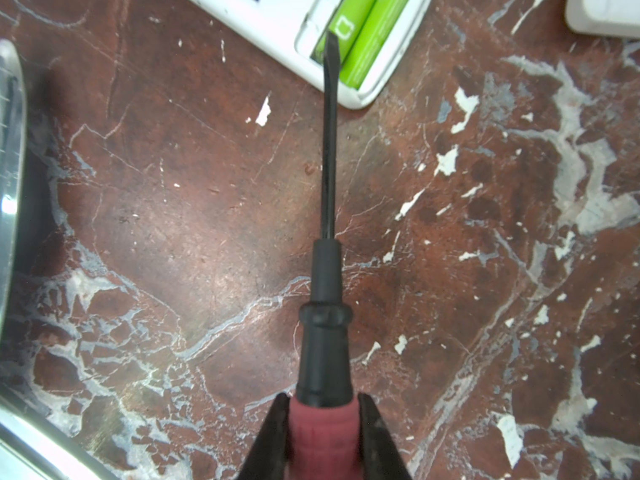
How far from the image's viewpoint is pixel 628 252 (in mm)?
131

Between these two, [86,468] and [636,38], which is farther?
[86,468]

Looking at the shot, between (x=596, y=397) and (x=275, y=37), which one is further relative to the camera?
(x=596, y=397)

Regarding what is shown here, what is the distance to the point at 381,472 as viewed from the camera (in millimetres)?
61

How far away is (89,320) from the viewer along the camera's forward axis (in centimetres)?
13.7

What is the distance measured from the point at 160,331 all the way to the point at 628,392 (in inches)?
9.11

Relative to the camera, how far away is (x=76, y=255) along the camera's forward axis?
13.3 centimetres

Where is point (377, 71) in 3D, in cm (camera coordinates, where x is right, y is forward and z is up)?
(2.2, 11.0, 6.0)

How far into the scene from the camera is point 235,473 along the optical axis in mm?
146

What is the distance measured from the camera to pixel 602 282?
0.435ft

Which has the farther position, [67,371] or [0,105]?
[67,371]

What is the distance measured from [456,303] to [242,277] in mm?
101

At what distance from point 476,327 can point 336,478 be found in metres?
0.10

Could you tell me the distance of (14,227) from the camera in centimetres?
11.4

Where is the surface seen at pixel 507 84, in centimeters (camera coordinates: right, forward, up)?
(8.0, 12.3, 6.2)

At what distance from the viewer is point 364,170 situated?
0.419ft

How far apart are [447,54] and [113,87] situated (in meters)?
0.14

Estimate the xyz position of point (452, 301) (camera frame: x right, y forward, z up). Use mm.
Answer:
(63, 134, -28)

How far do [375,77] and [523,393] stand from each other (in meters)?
0.15

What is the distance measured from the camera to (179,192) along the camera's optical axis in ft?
0.43

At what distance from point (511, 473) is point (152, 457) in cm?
18.5
